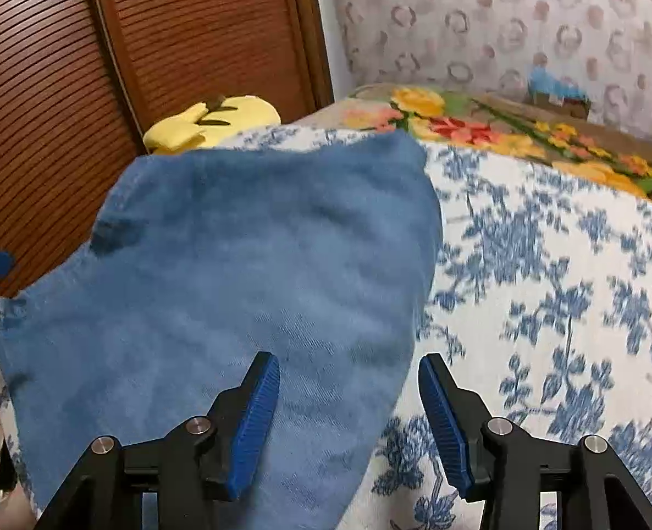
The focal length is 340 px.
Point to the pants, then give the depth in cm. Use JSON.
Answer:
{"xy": [242, 296], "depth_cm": 15.1}

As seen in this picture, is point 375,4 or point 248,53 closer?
point 248,53

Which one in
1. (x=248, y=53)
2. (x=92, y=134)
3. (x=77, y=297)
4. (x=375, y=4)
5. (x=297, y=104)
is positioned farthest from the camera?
(x=375, y=4)

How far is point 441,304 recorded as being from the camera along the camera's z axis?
0.192 metres

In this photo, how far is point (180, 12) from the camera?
67.8 cm

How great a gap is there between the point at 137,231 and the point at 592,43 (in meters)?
2.041

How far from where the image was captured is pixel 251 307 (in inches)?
5.74

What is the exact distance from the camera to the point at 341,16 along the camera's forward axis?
1753mm

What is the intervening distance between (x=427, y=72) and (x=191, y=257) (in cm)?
205.4

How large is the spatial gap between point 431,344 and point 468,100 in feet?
4.073

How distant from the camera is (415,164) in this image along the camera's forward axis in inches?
6.80

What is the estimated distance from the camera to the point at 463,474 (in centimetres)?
6.2

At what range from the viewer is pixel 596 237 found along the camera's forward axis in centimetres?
20.2

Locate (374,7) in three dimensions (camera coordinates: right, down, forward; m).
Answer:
(0.258, -1.544, 1.613)

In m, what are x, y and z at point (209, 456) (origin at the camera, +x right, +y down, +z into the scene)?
(-0.028, 0.045, 0.069)

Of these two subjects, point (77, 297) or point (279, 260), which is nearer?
point (279, 260)

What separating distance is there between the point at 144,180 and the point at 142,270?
70 millimetres

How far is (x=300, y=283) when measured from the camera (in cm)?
14.6
